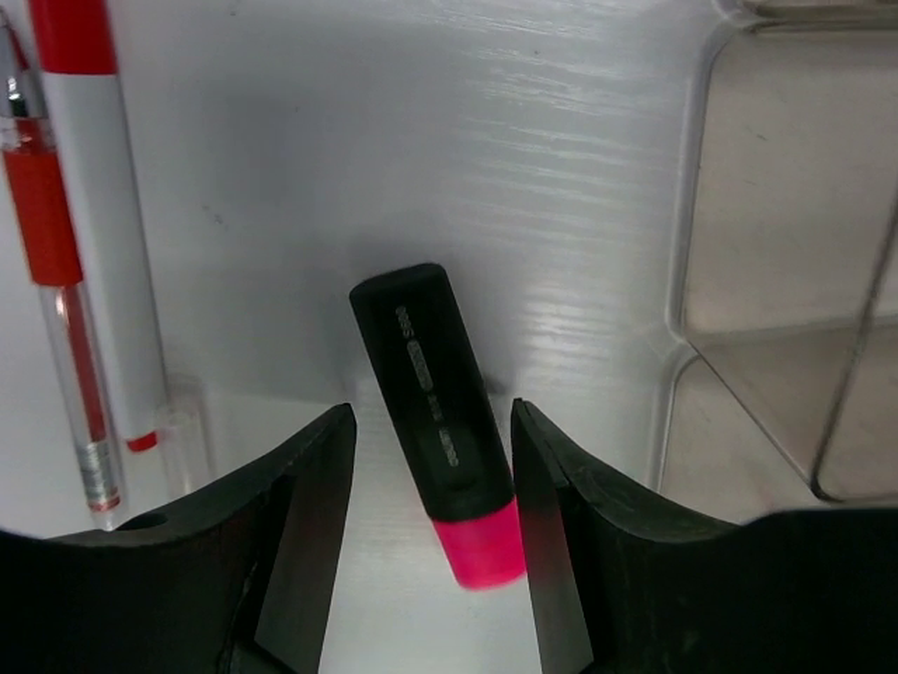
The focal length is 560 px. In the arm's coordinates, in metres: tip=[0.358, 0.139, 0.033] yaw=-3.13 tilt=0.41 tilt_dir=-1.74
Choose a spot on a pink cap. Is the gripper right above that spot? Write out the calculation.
Pink cap: pixel (484, 551)
Spot straight below the gripper: (432, 412)
Error right in the image ≈ 0.014 m
Error up in the image ≈ -0.043 m
Image right, in the arm's axes = (cos(yaw), sin(yaw)) = (cos(-3.13), sin(-3.13)) = (-1.000, -0.012)
Image up, in the arm's axes = (-sin(yaw), cos(yaw)) = (0.012, -1.000)
Move = error right × image right + error up × image up = 0.014 × (-1.000, -0.012) + (-0.043) × (0.012, -1.000) = (-0.015, 0.043) m
Goal = tip + move = (0.358, 0.139) + (-0.015, 0.043) = (0.343, 0.182) m
Length of the move = √((-0.015)² + 0.043²) = 0.046 m
Lined up (within 0.02 m)? 0.046 ≥ 0.02, so no
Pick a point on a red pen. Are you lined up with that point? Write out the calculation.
Red pen: pixel (30, 148)
Spot straight below the gripper: (432, 412)
Error right in the image ≈ -0.080 m
Error up in the image ≈ 0.070 m
Image right, in the arm's axes = (cos(yaw), sin(yaw)) = (cos(-3.13), sin(-3.13)) = (-1.000, -0.012)
Image up, in the arm's axes = (-sin(yaw), cos(yaw)) = (0.012, -1.000)
Move = error right × image right + error up × image up = -0.080 × (-1.000, -0.012) + 0.070 × (0.012, -1.000) = (0.081, -0.069) m
Goal = tip + move = (0.358, 0.139) + (0.081, -0.069) = (0.439, 0.070) m
Length of the move = √(0.081² + (-0.069)²) = 0.106 m
Lined up (within 0.02 m)? 0.106 ≥ 0.02, so no
